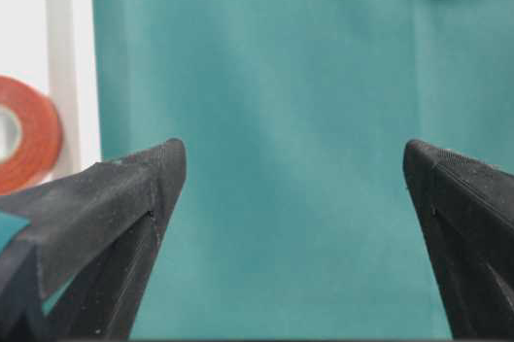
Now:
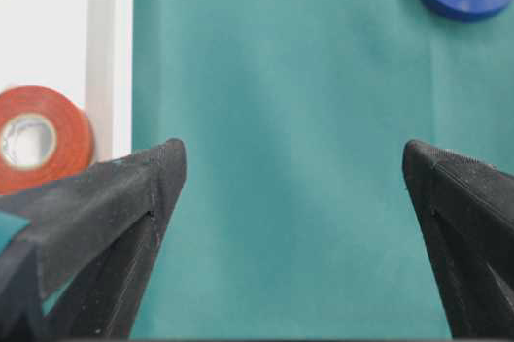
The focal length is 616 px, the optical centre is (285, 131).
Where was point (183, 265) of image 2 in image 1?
[162, 256]
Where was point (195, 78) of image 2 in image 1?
[165, 58]
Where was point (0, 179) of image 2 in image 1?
out of view
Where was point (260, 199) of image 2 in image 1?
[239, 184]
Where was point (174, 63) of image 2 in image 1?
[141, 43]
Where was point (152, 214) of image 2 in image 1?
on the gripper
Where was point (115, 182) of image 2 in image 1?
on the gripper
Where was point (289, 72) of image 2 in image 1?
[264, 48]
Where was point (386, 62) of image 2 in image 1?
[366, 33]
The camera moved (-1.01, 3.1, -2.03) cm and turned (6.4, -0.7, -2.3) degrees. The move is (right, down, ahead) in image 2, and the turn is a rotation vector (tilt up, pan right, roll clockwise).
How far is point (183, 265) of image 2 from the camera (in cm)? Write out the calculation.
Same point in image 1: (162, 256)
Lens distortion: small
With the camera's turn undone = (162, 256) rotated by (-6.4, 0.7, 2.3) degrees = (160, 324)
Shift in y = 324 − 265 = 59 px
Pixels from centre = 324 − 131 = 193 px
Depth = (focal length × move down − pixels from centre × move ahead) ÷ shift = (616 × 3.1 − 193 × (-2.03)) ÷ 59 = (1909.6 − (-391.79)) ÷ 59 = 2301.39 ÷ 59 = 39.0 cm
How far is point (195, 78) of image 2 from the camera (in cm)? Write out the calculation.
Same point in image 1: (165, 58)
Lens distortion: small
With the camera's turn undone = (165, 58) rotated by (-6.4, 0.7, 2.3) degrees = (175, 123)
Shift in y = 123 − 78 = 45 px
Pixels from centre = 123 − 131 = -8 px
Depth = (focal length × move down − pixels from centre × move ahead) ÷ shift = (616 × 3.1 − (-8) × (-2.03)) ÷ 45 = (1909.6 − 16.24) ÷ 45 = 1893.36 ÷ 45 = 42.1 cm
